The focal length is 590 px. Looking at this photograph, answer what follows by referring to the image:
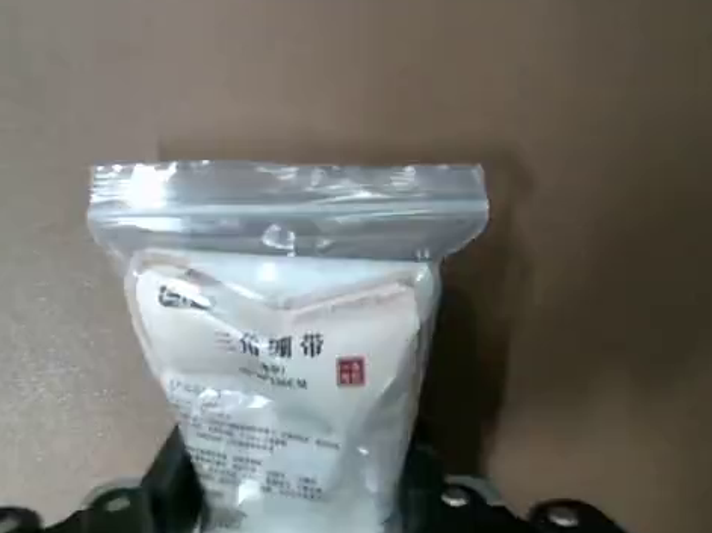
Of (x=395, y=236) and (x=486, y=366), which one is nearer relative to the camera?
(x=395, y=236)

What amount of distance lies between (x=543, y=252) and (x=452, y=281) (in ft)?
0.08

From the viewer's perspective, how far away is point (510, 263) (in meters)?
0.15

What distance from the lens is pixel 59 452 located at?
165 mm

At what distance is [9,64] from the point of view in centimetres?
14.6

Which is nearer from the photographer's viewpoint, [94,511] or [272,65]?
[94,511]

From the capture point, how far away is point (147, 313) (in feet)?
0.40

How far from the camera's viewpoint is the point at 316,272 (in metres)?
0.12

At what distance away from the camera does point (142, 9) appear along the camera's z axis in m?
0.14

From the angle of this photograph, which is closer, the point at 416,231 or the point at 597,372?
the point at 416,231

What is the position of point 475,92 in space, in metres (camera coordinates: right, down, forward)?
(0.030, -0.043, 0.144)

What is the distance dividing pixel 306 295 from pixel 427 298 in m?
0.03

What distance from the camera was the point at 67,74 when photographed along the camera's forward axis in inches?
5.73

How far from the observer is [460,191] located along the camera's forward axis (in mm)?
130

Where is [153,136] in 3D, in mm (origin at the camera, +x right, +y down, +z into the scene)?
(-52, -34, 148)

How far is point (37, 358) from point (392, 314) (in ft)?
0.35

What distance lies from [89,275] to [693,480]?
0.17 metres

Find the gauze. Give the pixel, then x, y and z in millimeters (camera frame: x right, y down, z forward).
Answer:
(286, 367), at (-14, 20, 118)
